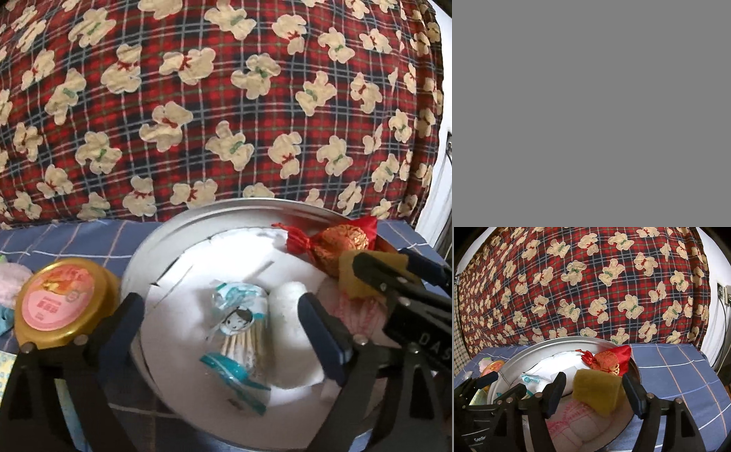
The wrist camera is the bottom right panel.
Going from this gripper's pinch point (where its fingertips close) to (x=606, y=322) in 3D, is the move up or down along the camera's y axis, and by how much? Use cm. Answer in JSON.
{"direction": "up", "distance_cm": 10.9}

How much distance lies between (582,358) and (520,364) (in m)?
0.162

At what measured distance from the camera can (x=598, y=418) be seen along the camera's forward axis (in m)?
0.104

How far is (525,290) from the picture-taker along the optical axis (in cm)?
26.3

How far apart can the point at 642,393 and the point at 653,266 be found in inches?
12.39

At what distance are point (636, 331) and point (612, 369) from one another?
197 millimetres

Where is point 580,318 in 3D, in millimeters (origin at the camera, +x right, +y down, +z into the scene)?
(-41, -86, 321)

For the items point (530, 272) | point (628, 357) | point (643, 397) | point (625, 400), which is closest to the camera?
point (643, 397)

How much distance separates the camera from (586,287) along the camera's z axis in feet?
0.879

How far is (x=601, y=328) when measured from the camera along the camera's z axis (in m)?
0.329

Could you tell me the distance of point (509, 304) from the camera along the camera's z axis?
0.287 metres

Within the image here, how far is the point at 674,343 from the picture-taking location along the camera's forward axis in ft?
1.016

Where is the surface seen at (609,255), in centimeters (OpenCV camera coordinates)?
(4.3, -25.0, 21.3)

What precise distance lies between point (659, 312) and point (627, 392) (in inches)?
11.41

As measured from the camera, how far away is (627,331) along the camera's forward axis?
0.322 m

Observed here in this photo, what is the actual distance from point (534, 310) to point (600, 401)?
0.340 m

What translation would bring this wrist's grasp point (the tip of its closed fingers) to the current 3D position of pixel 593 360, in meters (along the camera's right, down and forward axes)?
(-0.001, -0.007, 0.087)

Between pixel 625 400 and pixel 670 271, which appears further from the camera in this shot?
pixel 670 271

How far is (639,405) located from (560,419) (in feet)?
0.325

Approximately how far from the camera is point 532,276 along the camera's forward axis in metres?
0.238

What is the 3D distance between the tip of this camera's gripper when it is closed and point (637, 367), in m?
0.066

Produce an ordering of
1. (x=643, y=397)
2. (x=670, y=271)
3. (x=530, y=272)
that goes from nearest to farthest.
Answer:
(x=643, y=397)
(x=670, y=271)
(x=530, y=272)

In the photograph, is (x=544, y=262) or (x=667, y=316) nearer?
(x=544, y=262)

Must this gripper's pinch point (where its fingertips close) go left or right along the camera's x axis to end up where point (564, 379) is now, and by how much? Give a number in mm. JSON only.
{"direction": "left", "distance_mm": 33}

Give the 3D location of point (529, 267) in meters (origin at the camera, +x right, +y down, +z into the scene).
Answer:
(-0.205, -0.250, 0.219)

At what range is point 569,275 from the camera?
0.245m

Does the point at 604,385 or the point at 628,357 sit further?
the point at 628,357
